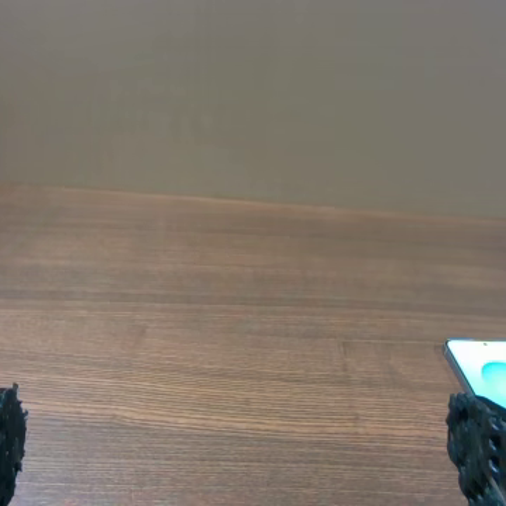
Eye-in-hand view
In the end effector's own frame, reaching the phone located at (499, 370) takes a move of 199 millimetres to the right, 164 millimetres down and 207 millimetres forward.
